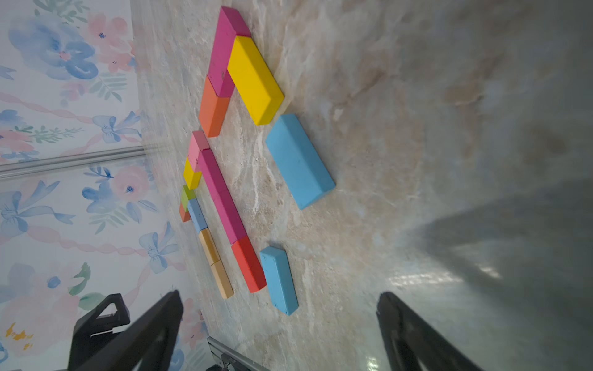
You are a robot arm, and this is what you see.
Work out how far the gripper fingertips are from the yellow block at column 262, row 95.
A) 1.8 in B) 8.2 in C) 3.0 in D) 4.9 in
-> D)
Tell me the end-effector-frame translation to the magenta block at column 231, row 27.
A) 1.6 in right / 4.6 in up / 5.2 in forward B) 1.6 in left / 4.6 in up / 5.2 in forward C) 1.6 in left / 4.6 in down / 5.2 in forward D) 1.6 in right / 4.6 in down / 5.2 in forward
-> B)
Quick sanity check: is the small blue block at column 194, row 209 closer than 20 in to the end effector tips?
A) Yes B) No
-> A)
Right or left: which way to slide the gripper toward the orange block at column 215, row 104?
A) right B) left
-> B)
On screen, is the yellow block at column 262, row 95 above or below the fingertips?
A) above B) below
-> A)
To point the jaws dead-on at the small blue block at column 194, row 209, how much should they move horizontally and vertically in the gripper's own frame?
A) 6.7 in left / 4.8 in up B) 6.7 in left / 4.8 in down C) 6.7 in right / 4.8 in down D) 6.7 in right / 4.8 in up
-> B)
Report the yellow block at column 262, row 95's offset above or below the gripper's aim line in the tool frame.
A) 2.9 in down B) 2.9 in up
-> B)
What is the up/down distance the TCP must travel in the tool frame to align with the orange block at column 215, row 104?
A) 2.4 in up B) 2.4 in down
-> A)
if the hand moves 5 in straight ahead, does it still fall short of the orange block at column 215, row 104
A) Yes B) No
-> A)
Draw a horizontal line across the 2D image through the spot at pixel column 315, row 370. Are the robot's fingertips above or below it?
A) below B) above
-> B)
